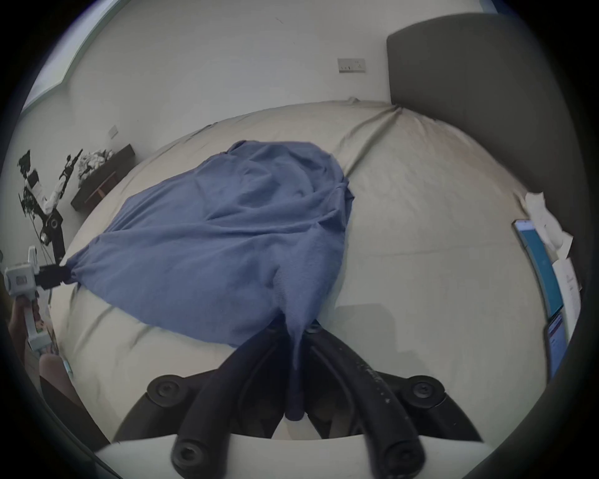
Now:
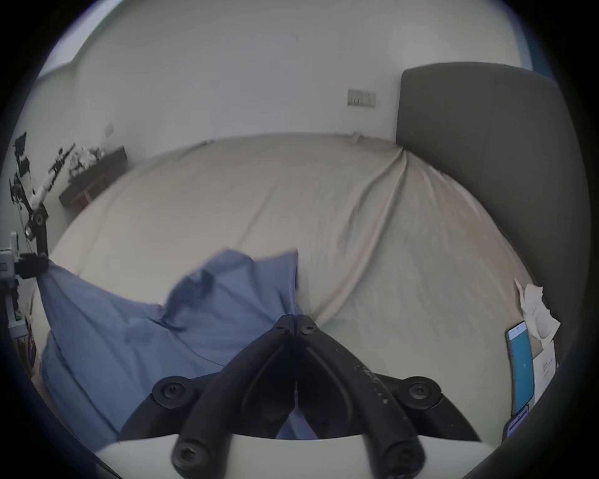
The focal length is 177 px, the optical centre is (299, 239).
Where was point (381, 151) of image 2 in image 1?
[374, 107]
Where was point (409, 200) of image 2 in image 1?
[397, 132]
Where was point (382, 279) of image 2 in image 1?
[370, 170]
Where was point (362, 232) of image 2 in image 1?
[352, 148]
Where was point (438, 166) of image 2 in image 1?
[430, 114]
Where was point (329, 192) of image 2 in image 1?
[324, 131]
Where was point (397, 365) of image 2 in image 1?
[396, 223]
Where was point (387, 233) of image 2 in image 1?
[375, 147]
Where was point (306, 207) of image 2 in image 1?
[303, 141]
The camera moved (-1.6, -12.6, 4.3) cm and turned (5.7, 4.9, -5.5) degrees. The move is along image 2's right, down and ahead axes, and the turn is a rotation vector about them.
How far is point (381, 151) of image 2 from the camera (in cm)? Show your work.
In image 1: (374, 107)
Lens distortion: too large to triangulate
Depth ≈ 69.8 cm
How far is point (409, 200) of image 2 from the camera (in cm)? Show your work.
In image 1: (397, 132)
Lens distortion: too large to triangulate
Depth ≈ 37.2 cm
